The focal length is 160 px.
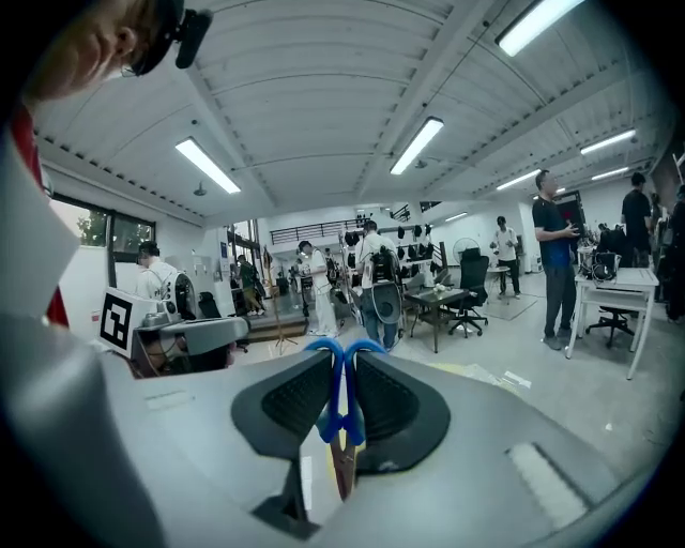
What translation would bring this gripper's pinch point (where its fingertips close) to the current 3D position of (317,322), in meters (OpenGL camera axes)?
(-0.568, -1.054, -3.204)

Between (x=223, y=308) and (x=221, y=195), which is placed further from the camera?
(x=223, y=308)

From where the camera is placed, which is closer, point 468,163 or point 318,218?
point 468,163

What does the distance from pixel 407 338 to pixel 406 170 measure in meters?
2.990

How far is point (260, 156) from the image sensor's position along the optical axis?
5.896ft

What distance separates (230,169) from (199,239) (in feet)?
7.533

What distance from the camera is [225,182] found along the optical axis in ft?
5.451

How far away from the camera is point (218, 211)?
304.1cm

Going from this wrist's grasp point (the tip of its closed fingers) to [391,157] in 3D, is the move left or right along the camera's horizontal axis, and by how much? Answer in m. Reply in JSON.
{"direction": "right", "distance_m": 0.753}

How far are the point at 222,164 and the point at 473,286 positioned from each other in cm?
385.2

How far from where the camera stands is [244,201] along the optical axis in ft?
9.777

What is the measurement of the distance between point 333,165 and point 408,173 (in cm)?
156.7

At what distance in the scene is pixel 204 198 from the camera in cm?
234.0

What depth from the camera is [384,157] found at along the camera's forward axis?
6.844 ft

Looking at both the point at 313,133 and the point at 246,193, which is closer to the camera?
the point at 313,133

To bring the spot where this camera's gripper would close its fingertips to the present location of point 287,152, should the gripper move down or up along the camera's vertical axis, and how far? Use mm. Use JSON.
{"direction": "up", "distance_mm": 1682}

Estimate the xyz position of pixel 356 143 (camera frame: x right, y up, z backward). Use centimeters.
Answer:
(17.7, 178.6, -192.0)

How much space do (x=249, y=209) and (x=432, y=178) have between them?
419.4 centimetres

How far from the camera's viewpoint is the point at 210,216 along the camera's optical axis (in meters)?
3.150

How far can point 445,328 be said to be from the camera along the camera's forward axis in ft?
6.721

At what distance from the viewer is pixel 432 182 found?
10.701 ft

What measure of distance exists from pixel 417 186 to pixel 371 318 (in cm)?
344.2

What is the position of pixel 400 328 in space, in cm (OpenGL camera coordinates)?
(81.0, -82.3, -217.0)

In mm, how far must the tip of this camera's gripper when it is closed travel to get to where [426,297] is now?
1924

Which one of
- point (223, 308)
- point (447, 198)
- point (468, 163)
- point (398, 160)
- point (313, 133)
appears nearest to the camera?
point (313, 133)

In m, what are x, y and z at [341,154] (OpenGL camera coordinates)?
(-0.036, 1.718, -2.080)

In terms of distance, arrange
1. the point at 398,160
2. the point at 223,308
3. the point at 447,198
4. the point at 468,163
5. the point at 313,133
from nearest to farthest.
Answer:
the point at 313,133 < the point at 398,160 < the point at 468,163 < the point at 223,308 < the point at 447,198
